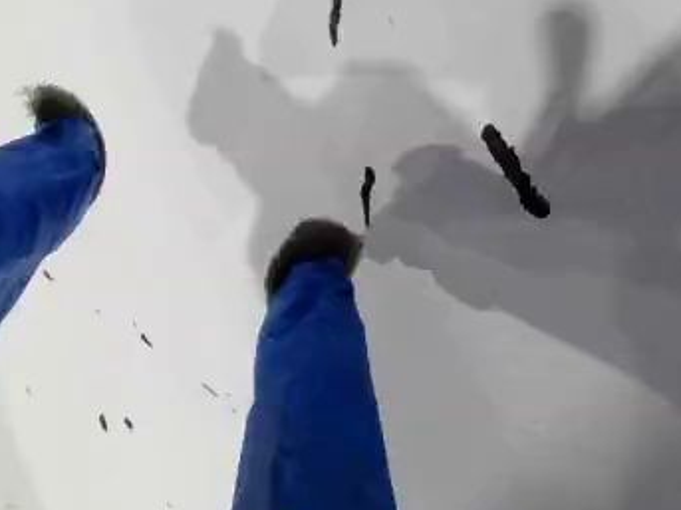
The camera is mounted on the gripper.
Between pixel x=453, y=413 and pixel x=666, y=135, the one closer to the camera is pixel x=666, y=135.
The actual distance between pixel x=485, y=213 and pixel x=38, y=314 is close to 5 inches.
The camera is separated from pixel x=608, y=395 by 6 inches.
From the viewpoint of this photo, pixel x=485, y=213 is 6 inches away.
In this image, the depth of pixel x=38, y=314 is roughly 9 inches.
